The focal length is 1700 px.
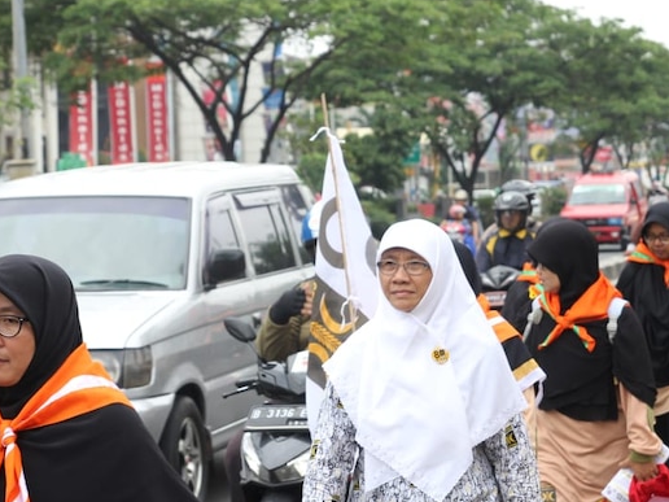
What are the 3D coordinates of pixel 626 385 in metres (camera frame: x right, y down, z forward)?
(1.04, 0.48, 6.07)

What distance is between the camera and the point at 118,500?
11.0ft

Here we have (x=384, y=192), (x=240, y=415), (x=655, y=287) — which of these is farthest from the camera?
(x=384, y=192)

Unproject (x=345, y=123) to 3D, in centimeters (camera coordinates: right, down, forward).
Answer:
(27, -305, 4080)

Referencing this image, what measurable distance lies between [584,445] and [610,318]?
48 centimetres

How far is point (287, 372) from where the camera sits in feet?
20.8

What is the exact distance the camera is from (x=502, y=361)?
177 inches

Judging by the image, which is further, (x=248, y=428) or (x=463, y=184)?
(x=463, y=184)

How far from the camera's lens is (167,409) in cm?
859

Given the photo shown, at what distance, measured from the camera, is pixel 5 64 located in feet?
104

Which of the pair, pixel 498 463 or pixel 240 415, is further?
pixel 240 415

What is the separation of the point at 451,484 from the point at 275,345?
285 centimetres

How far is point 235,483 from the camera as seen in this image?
244 inches

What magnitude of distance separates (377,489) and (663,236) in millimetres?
3601

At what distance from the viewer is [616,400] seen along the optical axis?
6.20 meters

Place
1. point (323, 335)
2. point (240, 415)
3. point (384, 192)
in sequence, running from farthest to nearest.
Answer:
point (384, 192), point (240, 415), point (323, 335)

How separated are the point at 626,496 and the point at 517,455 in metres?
1.79

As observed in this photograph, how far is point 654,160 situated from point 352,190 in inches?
2590

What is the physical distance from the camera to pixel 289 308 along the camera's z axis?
6848 mm

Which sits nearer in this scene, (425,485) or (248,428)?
(425,485)

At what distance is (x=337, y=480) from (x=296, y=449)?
5.42 feet

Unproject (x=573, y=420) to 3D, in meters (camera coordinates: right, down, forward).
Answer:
(0.87, 0.62, 6.21)

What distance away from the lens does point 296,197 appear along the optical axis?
36.0 ft
